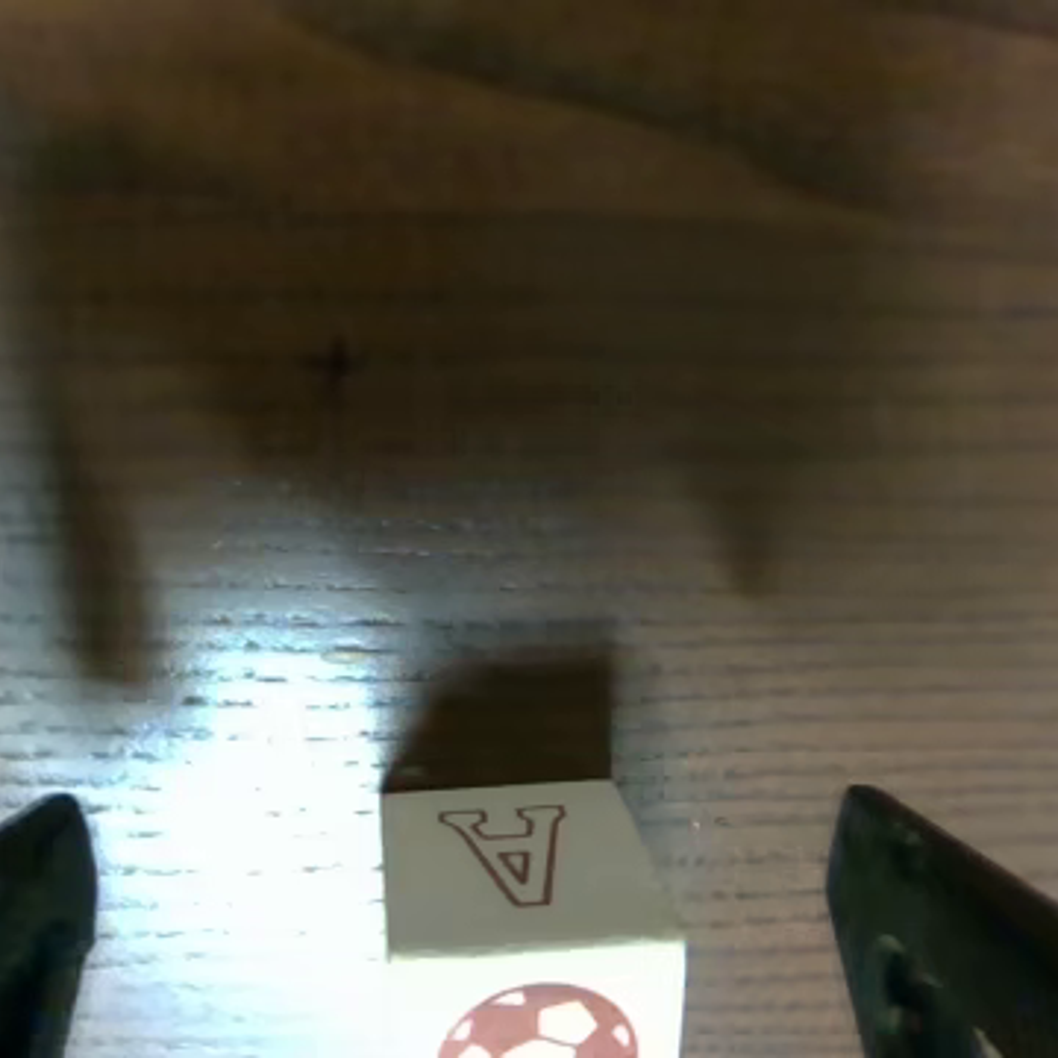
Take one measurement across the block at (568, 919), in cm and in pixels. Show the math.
True size ≈ 3.0 cm
Edges: (389, 919), (674, 919)
Size in pixels = 674 - 389 = 285 px
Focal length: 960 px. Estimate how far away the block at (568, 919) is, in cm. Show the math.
Distance from the camera = focal length * true size / size in pixels = 960 * 3.0 / 285 = 10.1 cm
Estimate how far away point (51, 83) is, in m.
0.096
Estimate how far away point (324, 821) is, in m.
0.123
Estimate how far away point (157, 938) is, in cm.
12.6
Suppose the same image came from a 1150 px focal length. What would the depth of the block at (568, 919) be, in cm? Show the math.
Distance from the camera = focal length * true size / size in pixels = 1150 * 3.0 / 285 = 12.1 cm
